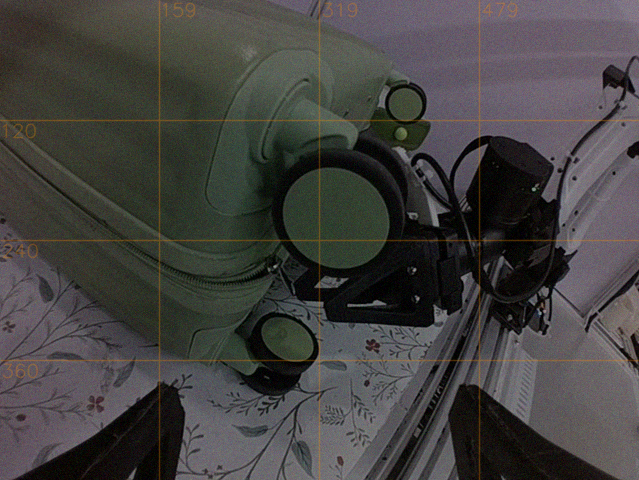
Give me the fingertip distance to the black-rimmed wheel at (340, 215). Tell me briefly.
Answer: From the fingertips, the distance to the black-rimmed wheel at (340, 215) comes to 7.3 cm.
